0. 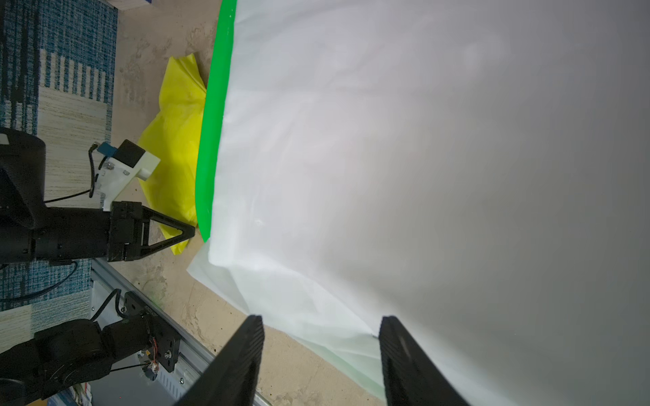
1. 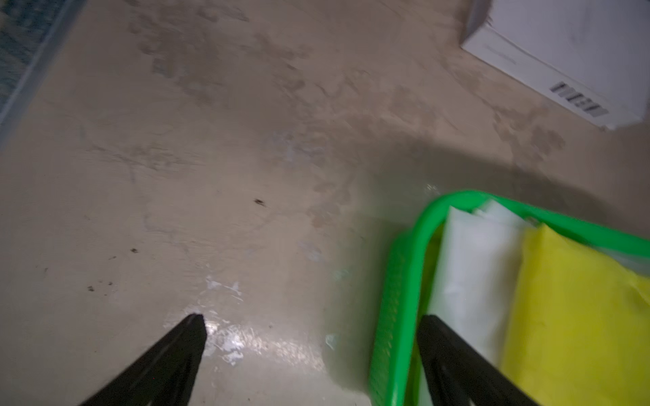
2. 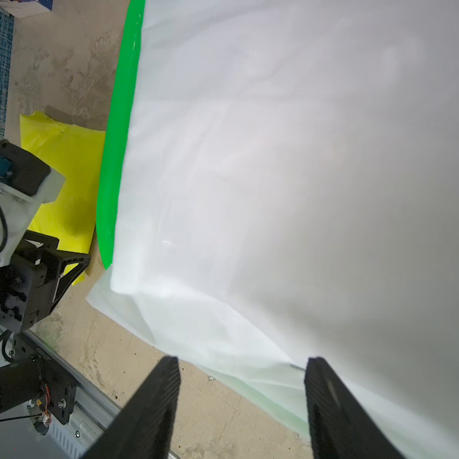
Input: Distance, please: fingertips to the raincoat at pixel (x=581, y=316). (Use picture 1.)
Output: approx. 218 mm
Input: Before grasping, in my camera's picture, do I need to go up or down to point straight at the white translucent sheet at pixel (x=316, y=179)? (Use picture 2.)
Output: up
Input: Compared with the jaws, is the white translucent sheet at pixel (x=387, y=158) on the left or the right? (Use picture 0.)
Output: right
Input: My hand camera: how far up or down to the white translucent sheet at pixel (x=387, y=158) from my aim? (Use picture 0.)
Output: up: 56 mm
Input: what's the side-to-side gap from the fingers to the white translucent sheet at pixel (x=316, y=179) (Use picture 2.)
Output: right: 31 mm
